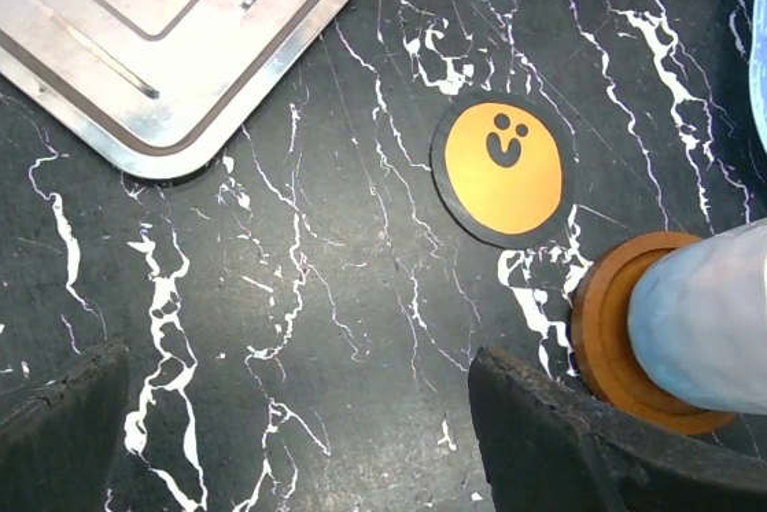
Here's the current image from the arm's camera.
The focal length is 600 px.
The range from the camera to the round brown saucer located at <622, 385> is 30.9 centimetres.
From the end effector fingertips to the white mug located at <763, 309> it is 19.9 centimetres.
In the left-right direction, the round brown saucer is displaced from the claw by 16.8 centimetres right.
